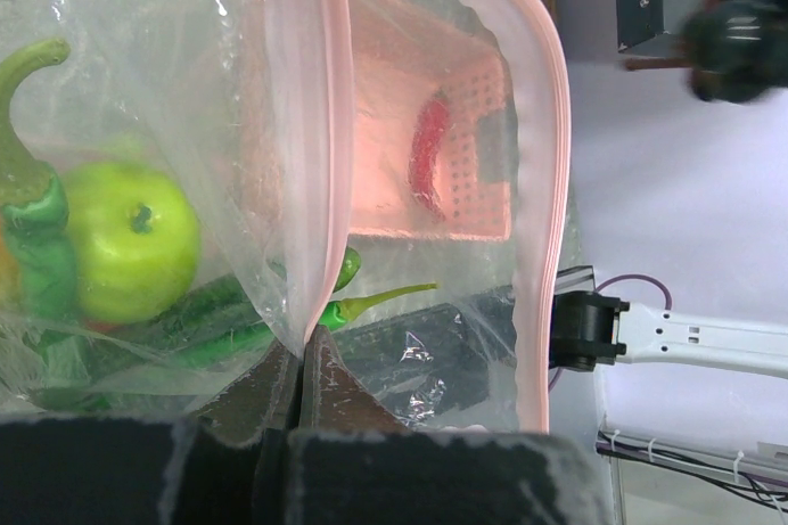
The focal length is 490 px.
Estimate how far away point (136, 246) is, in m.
0.231
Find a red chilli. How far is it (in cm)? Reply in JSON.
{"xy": [433, 116], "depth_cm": 48.6}
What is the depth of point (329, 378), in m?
0.098
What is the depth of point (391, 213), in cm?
45.5
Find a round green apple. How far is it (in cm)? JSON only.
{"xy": [131, 226], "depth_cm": 23.3}
